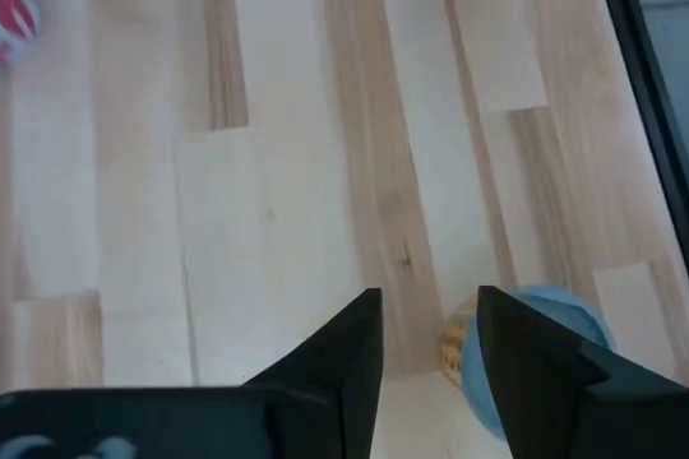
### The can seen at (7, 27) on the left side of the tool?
yes

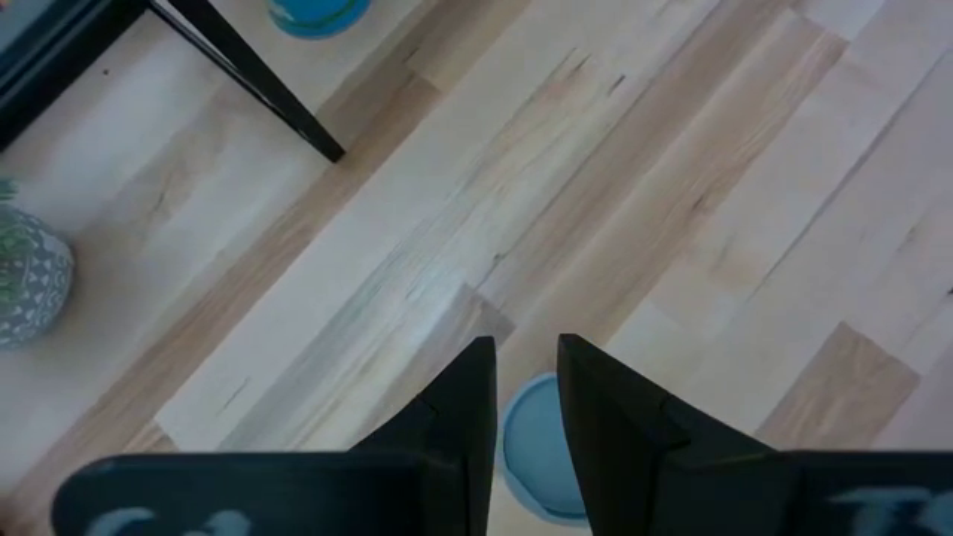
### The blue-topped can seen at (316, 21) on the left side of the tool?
yes

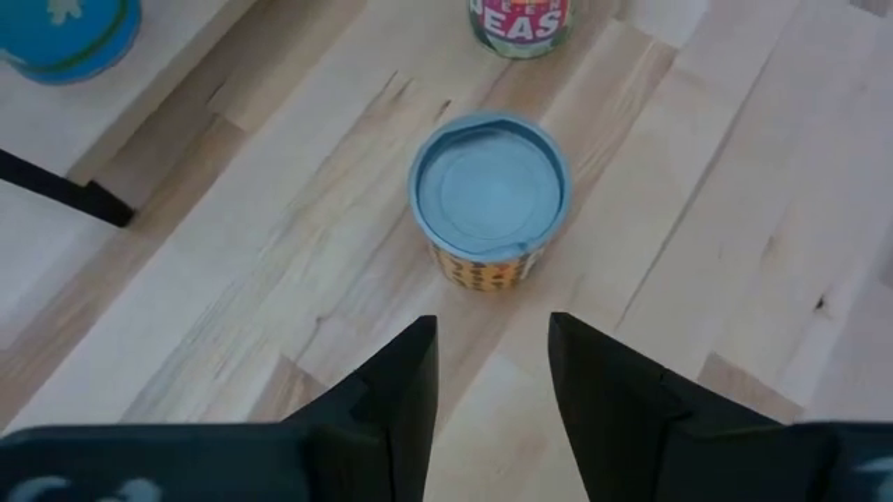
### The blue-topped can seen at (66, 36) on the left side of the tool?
yes

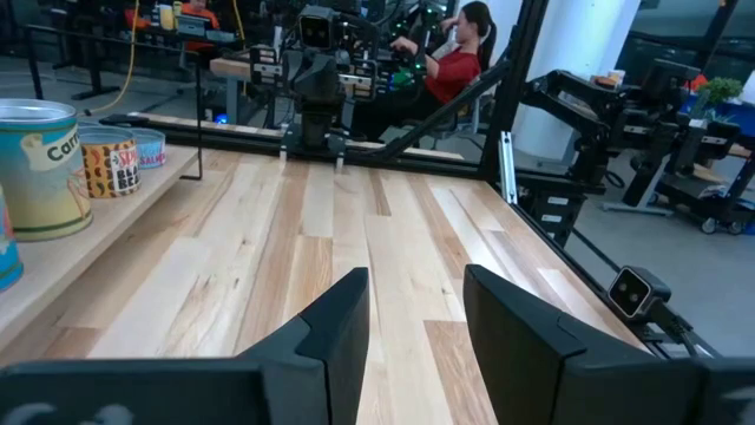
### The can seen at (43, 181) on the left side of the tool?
yes

